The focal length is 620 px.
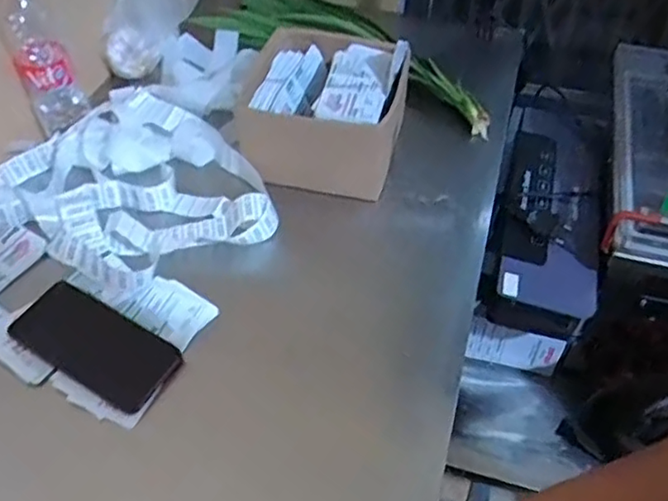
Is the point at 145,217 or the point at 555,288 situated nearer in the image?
the point at 555,288

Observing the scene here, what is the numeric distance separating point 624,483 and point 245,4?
931 mm

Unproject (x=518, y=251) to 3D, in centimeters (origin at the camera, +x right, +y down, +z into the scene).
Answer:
(21.0, 0.1, 70.8)

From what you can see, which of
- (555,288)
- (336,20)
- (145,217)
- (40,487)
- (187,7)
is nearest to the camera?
(40,487)

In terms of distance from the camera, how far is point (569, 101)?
131.5 centimetres

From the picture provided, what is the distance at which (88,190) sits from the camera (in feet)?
2.409

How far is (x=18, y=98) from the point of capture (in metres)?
0.767

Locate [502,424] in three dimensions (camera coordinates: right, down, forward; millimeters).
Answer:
(225, 232, 830)

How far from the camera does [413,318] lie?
0.769 m

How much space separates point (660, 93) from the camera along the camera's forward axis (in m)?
0.818

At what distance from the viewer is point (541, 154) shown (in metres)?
0.818

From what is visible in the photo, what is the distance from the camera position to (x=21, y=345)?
24.30 inches

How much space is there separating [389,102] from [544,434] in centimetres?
47.5

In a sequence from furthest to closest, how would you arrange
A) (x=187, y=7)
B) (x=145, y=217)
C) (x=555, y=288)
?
(x=187, y=7) > (x=145, y=217) > (x=555, y=288)

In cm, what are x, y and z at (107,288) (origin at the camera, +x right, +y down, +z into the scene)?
(-23.8, 4.0, 65.8)

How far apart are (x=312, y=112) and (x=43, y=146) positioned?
1.136 ft

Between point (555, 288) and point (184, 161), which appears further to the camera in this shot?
point (184, 161)

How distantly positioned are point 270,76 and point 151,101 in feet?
0.568

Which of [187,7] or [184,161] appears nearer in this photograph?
[184,161]

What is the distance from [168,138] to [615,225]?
538 mm

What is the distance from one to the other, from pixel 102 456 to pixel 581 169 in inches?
25.72

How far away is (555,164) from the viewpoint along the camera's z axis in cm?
80.4

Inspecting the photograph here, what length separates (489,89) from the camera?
0.970 m
